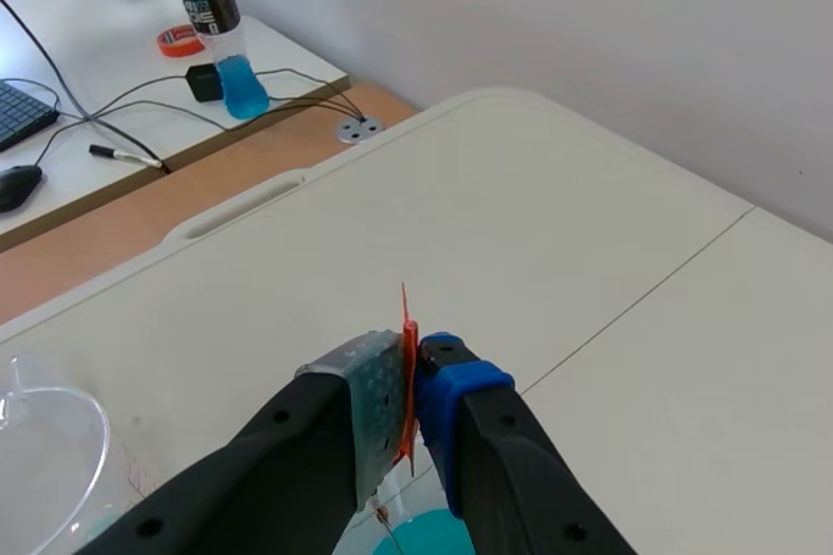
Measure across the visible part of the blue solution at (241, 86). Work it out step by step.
Physical size ≈ 5.7 cm
Opposite edges: (225, 95), (257, 79)
Apparent size = √((257 − 225)² + (95 − 79)²) = 36 px
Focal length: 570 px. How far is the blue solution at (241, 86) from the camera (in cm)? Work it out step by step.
Depth = focal length × physical size / apparent size = 570 × 5.7 / 36 = 90.2 cm
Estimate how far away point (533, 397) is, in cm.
31.8
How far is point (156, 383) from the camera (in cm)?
33.8
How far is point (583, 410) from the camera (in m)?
0.31
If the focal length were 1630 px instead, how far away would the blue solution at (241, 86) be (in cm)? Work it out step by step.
Depth = focal length × physical size / apparent size = 1630 × 5.7 / 36 = 258.1 cm
